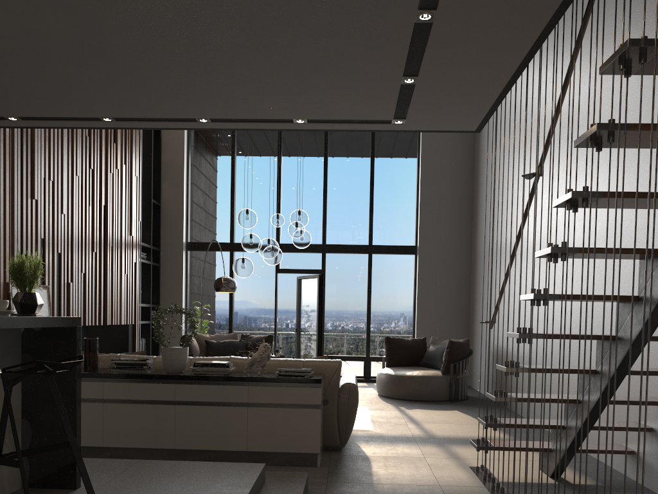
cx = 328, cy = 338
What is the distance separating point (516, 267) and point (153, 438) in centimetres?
511

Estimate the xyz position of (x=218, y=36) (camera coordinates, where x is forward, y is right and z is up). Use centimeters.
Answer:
(298, -58, 160)

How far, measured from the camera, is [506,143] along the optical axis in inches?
315

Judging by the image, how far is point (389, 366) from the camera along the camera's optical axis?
29.5 feet

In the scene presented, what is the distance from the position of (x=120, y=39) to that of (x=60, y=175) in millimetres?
3929

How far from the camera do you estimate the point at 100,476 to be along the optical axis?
3218 mm

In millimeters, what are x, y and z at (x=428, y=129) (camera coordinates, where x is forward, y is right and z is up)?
(4361, 770, 1619)

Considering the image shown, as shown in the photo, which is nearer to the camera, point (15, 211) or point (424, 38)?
point (424, 38)

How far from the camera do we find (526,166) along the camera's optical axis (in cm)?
704

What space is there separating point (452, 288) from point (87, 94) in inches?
294

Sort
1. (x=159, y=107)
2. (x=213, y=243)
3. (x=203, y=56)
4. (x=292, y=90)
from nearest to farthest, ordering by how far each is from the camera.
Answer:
(x=203, y=56), (x=292, y=90), (x=159, y=107), (x=213, y=243)

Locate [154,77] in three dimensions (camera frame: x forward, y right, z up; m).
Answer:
(3.51, -1.09, 1.63)

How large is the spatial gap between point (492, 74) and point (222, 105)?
1.83 metres

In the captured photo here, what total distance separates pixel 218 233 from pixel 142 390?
657cm

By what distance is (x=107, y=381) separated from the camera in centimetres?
446

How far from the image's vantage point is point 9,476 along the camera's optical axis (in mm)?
2870

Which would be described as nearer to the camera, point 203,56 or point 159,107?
point 203,56

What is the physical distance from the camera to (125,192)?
828 cm

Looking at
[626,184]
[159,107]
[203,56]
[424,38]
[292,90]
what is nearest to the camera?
[424,38]

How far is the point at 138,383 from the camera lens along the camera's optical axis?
14.5 ft

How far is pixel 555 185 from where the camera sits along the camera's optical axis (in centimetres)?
602

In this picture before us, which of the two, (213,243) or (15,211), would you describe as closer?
(15,211)

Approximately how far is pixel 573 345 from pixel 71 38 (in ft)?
15.6
